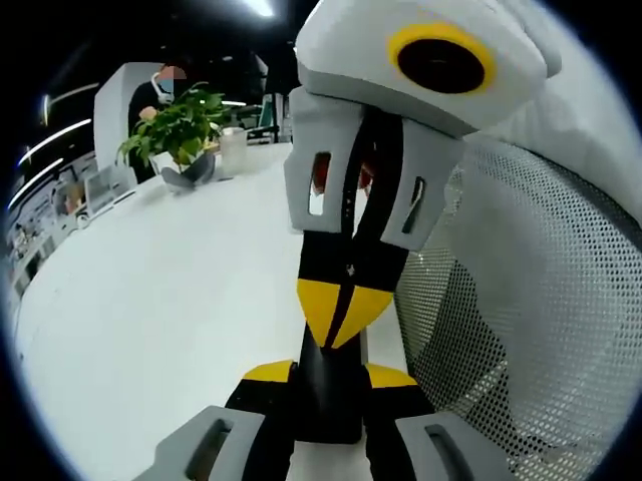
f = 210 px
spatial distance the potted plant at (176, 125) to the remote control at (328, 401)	66.9 cm
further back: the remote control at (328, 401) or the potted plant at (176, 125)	The potted plant
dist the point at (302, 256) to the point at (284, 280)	9.9 cm
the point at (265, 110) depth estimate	138.5 cm
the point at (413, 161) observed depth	8.9 cm
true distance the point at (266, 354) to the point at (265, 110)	187.7 cm
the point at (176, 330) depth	14.2 cm
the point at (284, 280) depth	20.2 cm
